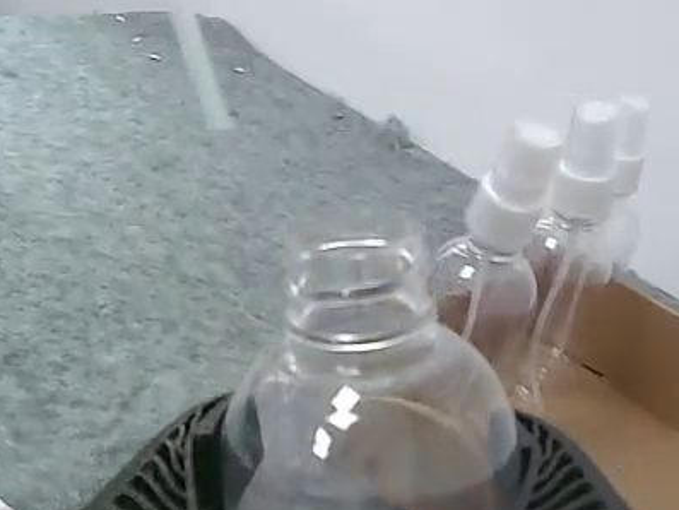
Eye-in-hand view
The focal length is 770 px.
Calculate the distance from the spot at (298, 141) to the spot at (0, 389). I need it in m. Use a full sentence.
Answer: The spot at (298, 141) and the spot at (0, 389) are 0.302 metres apart.
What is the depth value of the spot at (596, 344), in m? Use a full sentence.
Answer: The depth of the spot at (596, 344) is 0.375 metres.
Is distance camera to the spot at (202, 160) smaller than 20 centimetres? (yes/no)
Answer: no
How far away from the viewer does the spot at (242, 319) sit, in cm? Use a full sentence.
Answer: The spot at (242, 319) sits 36.6 centimetres from the camera.
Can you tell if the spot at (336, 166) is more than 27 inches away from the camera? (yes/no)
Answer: no
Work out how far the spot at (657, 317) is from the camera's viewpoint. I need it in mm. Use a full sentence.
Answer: The depth of the spot at (657, 317) is 349 millimetres.
